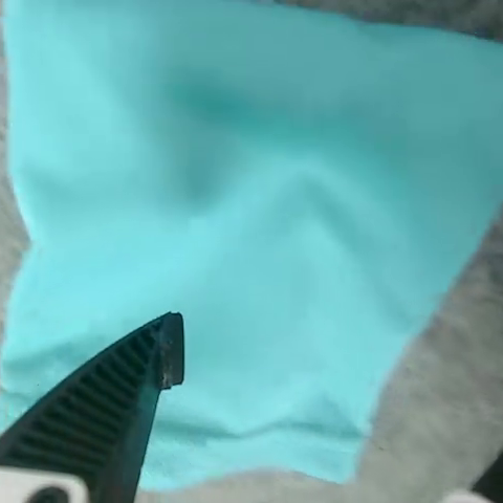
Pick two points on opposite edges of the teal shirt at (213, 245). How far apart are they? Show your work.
Real size: about 16.6 cm
Edge pixels: (30, 241), (473, 252)
Size in the image = sqrt((473 - 30)^2 + (252 - 241)^2) = 443 px
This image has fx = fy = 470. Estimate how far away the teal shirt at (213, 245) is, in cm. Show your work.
Distance = focal length * real size / size in the image = 470 * 16.6 / 443 = 17.6 cm
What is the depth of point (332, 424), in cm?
20.2
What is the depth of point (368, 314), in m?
0.18
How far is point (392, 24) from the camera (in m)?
0.15
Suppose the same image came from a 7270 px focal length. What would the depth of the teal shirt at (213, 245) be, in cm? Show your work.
Distance = focal length * real size / size in the image = 7270 * 16.6 / 443 = 272.4 cm
